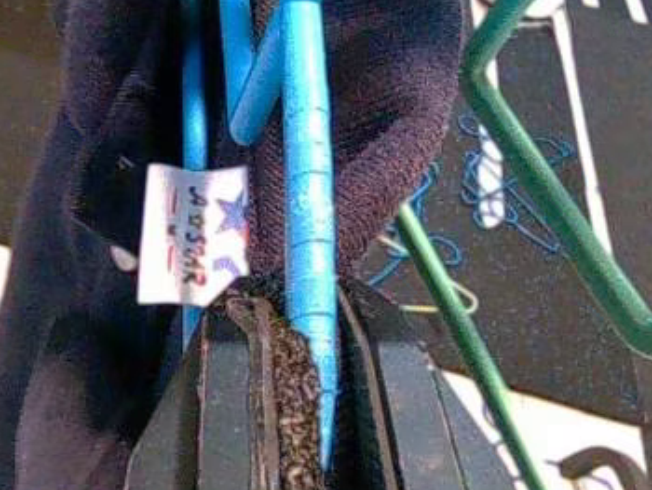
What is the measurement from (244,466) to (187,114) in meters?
0.10

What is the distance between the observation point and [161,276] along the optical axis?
0.13m

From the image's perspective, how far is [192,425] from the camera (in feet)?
0.25

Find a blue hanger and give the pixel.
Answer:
[300, 123]

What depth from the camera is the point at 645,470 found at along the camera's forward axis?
1.00 metres

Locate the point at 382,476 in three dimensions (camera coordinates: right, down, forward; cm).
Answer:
(0.5, 2.2, 7.3)

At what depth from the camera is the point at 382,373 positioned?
0.272 feet

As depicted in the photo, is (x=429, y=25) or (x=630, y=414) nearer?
(x=429, y=25)

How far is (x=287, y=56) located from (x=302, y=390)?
2.20 inches

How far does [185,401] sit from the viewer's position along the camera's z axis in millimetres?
79

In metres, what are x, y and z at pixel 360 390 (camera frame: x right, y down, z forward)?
(0.003, 0.016, 0.083)

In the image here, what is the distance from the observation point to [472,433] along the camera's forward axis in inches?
3.13

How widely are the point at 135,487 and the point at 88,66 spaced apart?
4.20 inches

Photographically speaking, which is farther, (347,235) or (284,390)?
(347,235)

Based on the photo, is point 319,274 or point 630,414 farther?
point 630,414

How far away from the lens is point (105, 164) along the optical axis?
159 mm

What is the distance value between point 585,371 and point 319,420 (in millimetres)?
1028

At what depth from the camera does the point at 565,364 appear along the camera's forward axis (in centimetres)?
103.7
